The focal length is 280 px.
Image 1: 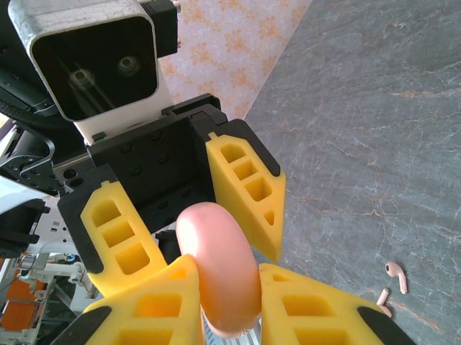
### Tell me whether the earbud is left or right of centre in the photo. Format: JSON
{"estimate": "right"}

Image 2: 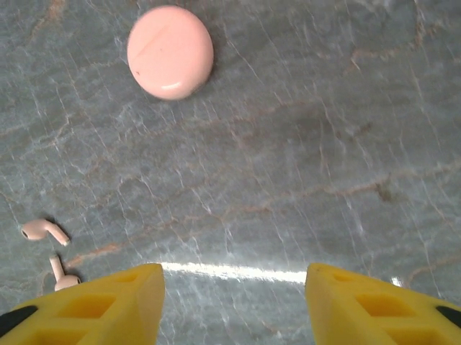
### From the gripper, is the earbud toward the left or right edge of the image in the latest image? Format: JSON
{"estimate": "left"}

